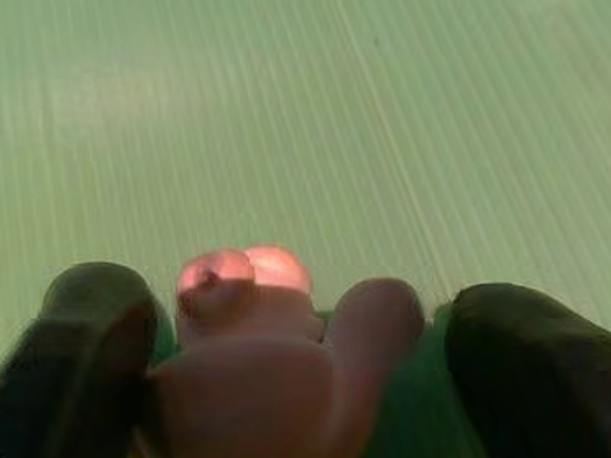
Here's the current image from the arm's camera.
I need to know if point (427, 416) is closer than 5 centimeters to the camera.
No
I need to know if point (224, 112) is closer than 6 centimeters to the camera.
No
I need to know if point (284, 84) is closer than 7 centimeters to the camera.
No
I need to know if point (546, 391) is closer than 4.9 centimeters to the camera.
No
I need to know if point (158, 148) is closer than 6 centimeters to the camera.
No
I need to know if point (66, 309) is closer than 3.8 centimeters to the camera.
No
